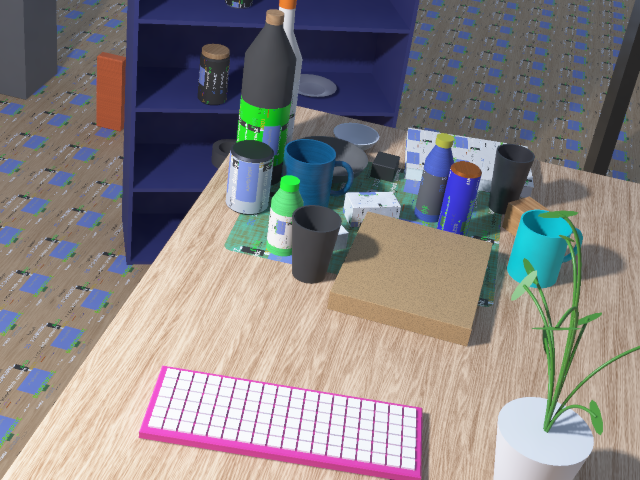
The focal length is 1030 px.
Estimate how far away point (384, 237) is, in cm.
170.3
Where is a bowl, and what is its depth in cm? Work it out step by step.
Pixel: (357, 134)
Endpoints: (337, 125), (375, 142)
Span in pixels = √((375 − 337)² + (142 − 125)²) = 42 px
Real span ≈ 8.3 cm
Depth = focal length × real span / span in pixels = 1030 × 8.3 / 42 = 203.5 cm
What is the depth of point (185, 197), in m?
3.267
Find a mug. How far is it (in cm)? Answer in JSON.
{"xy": [540, 247], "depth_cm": 165.4}
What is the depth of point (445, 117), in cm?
415.3
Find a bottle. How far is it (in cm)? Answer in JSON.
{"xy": [283, 216], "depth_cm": 163.7}
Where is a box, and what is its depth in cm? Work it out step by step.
Pixel: (412, 278)
Endpoints: (345, 260), (479, 294)
Span in pixels = √((479 − 345)² + (294 − 260)²) = 138 px
Real span ≈ 21.5 cm
Depth = focal length × real span / span in pixels = 1030 × 21.5 / 138 = 160.5 cm
